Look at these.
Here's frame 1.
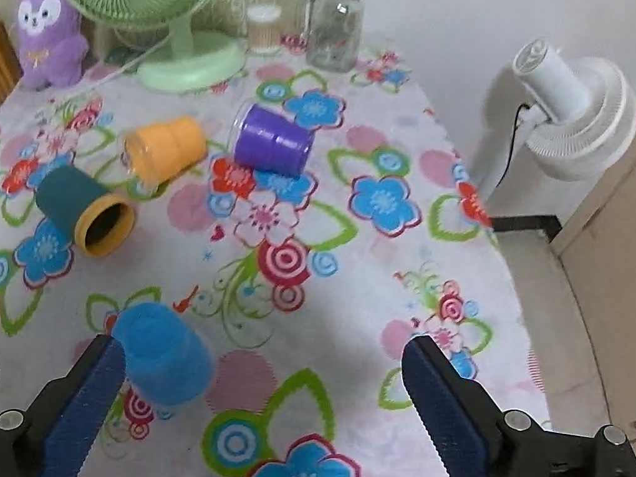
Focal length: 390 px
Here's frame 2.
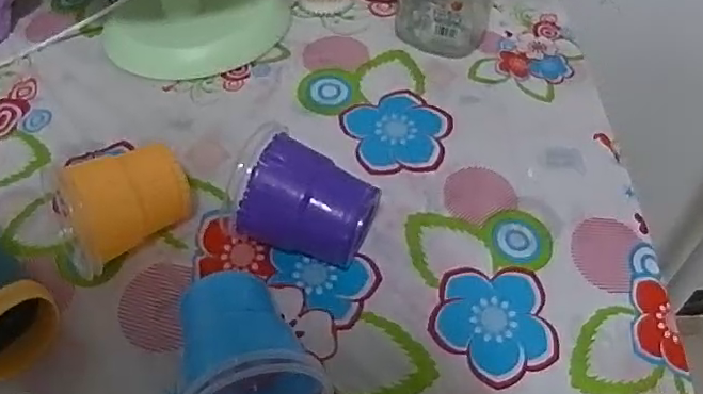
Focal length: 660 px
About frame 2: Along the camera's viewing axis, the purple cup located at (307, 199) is 15.1 inches out.
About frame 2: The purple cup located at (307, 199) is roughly 3.1 inches across.
